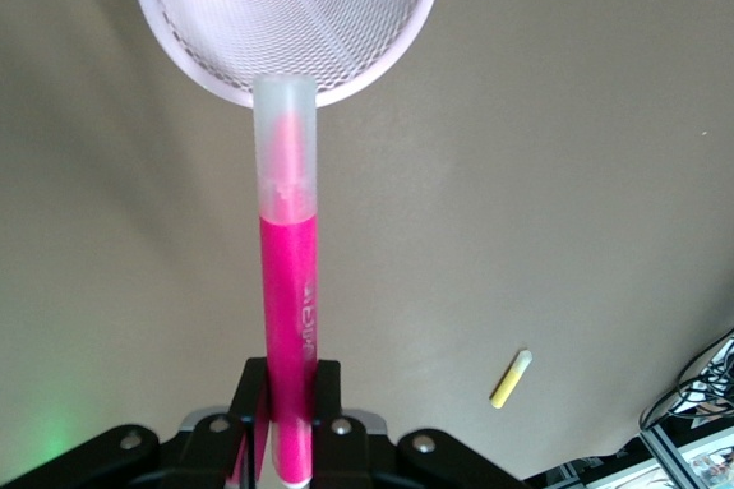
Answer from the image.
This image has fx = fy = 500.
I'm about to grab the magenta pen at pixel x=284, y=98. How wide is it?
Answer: About 1.4 centimetres across.
